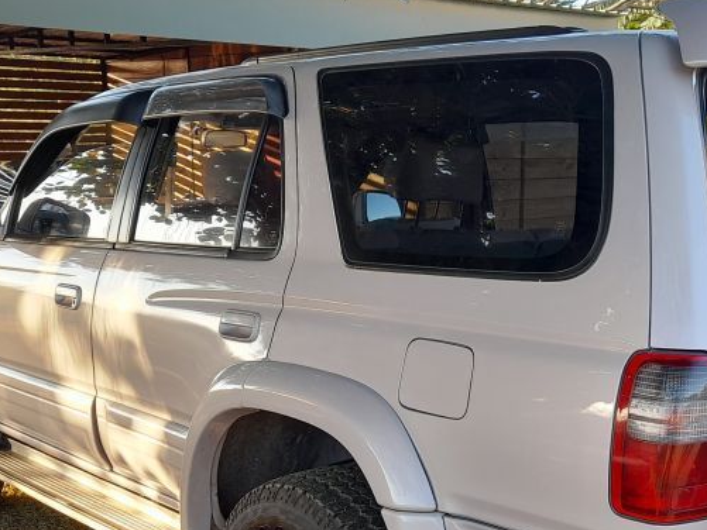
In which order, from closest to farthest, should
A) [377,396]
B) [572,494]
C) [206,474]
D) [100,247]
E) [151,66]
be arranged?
[572,494] → [377,396] → [206,474] → [100,247] → [151,66]

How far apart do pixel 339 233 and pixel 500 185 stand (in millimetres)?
514

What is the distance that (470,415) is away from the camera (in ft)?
7.73

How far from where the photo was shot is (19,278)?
4238mm

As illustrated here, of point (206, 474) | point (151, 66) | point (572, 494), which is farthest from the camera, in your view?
point (151, 66)

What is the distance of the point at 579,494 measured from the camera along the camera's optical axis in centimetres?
215

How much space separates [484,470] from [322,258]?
0.79 metres

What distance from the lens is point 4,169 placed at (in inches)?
304

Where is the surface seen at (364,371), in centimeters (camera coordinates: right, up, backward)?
(3, -26, -263)

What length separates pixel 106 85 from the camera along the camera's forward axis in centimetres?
1621

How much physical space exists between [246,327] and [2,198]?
6.91 ft

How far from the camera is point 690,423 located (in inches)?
80.9

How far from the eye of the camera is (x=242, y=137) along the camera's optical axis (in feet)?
10.7

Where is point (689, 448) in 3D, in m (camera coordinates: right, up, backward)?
(0.65, -0.36, -2.06)

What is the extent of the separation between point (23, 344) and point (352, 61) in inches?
76.4

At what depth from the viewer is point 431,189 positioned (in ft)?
8.74

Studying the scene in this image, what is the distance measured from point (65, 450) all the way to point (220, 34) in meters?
6.44

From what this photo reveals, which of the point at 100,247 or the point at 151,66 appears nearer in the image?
the point at 100,247

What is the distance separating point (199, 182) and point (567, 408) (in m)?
1.63

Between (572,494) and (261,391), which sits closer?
(572,494)

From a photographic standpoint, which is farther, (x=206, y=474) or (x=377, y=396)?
(x=206, y=474)

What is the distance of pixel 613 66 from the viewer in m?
2.30

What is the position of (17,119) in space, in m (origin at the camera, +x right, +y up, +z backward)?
(-4.44, 1.92, -15.60)
